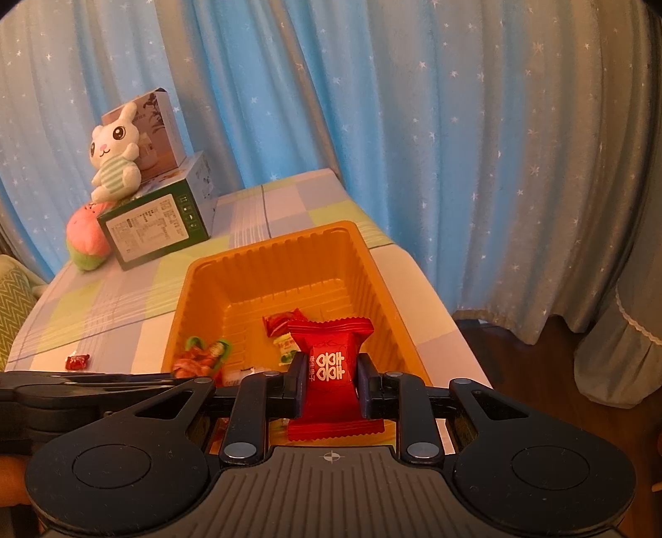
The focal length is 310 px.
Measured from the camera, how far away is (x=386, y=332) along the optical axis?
0.25 meters

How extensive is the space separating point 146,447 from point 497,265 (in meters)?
1.13

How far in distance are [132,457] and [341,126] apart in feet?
2.62

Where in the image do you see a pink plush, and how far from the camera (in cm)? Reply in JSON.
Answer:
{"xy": [86, 239], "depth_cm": 51.3}

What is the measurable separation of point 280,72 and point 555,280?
1028 millimetres

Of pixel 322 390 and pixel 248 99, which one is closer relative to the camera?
pixel 322 390

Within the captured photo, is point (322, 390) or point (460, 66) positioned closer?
point (322, 390)

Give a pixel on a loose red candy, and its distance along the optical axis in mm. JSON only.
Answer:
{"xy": [76, 362], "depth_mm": 328}

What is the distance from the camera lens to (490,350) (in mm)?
1089

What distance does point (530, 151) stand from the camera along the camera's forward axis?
71.4 centimetres

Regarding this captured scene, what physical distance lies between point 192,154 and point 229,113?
5.52 inches

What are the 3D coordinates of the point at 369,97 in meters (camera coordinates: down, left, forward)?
(-0.435, -0.097, 0.705)

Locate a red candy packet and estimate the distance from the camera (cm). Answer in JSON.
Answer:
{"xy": [330, 364], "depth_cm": 12.8}

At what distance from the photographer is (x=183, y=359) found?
211 mm

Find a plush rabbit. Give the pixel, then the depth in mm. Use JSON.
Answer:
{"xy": [113, 152], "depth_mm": 452}

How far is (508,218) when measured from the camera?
2.858 ft

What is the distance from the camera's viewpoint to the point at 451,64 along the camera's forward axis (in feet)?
1.99

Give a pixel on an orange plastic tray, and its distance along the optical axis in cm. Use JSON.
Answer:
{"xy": [374, 268], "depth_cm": 30.2}

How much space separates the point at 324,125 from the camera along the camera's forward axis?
67.4cm

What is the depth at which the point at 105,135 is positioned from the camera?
44.3 centimetres

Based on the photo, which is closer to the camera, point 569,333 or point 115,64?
point 115,64

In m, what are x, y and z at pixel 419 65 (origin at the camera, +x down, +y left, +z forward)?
(-0.475, -0.203, 0.598)
